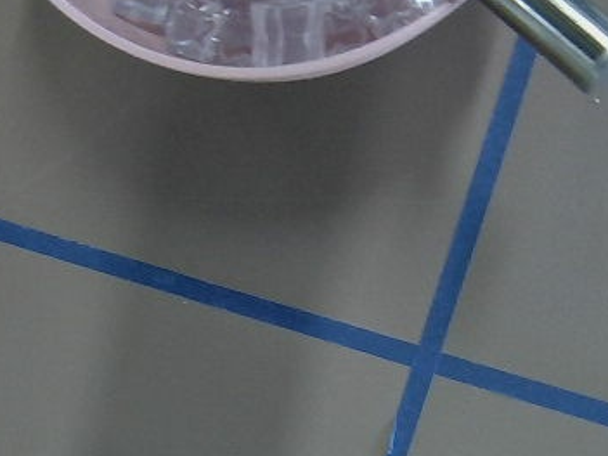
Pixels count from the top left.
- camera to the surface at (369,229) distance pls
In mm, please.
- 349 millimetres
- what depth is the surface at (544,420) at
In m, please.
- 0.339 metres
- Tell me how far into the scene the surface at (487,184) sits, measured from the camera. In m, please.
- 0.346 metres
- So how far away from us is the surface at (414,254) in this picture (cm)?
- 34.7 centimetres
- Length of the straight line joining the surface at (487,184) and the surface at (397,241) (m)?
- 0.045 metres
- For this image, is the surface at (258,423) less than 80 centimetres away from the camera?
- yes
